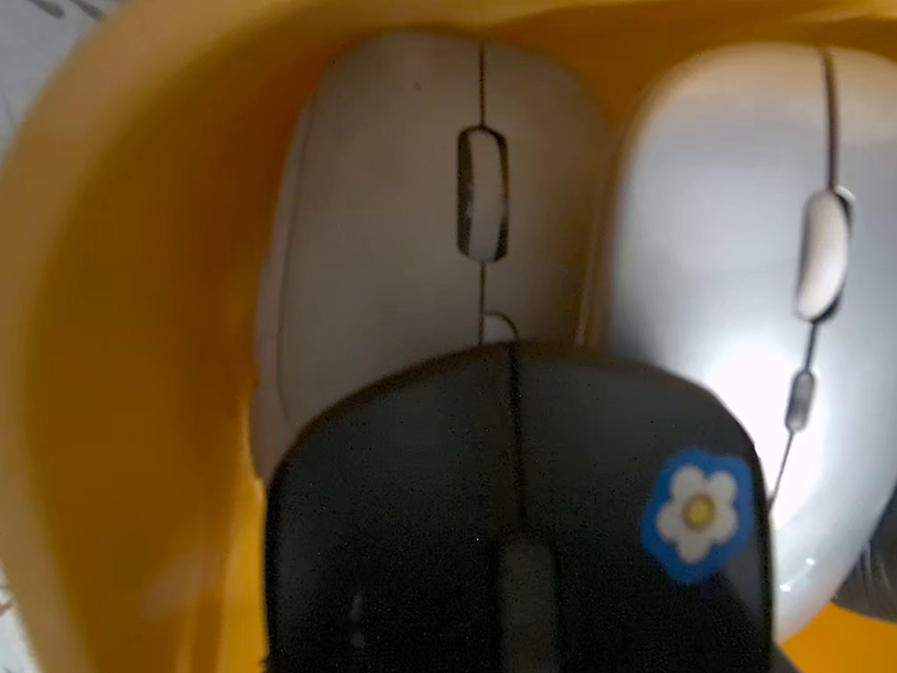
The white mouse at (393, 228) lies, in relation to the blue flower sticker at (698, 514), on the left side of it in the image.
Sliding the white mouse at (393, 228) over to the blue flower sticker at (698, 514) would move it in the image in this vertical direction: down.
